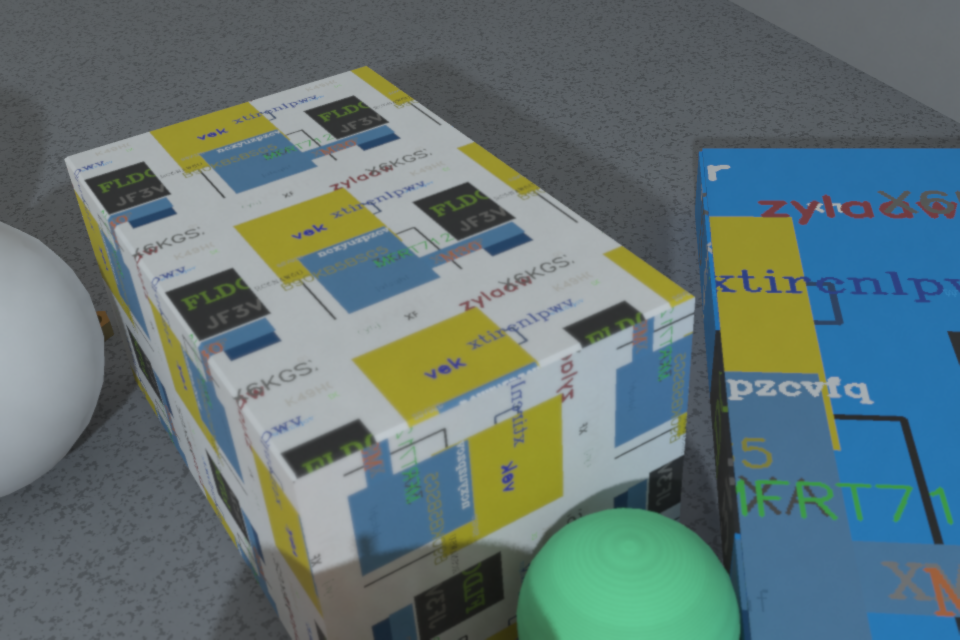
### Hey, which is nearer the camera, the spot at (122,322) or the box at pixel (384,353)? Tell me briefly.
I'd say the box at pixel (384,353).

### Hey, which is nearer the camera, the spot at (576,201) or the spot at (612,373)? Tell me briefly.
I'd say the spot at (612,373).

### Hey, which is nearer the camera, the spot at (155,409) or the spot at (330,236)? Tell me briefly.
I'd say the spot at (330,236).

